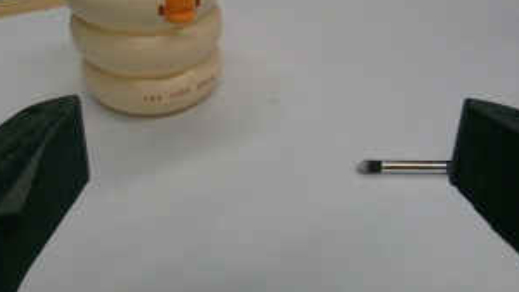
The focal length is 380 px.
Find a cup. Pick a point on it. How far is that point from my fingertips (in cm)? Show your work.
Where the fingertips would meet: at (264, 116), depth: about 11.4 cm
Cup: at (142, 21), depth: about 21.0 cm
Ahead = object depth - fingertip depth = 21.0 - 11.4 = 9.6 cm
Right of the fingertips: about -6.0 cm
Down from the fingertips: about -4.7 cm
Straight-line distance = sqrt(ahead^2 + right^2 + down^2) = sqrt(9.6^2 + (-6.0)^2 + (-4.7)^2) = 12.3 cm
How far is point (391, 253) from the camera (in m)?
0.189
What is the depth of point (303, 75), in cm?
30.9
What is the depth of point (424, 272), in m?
0.181
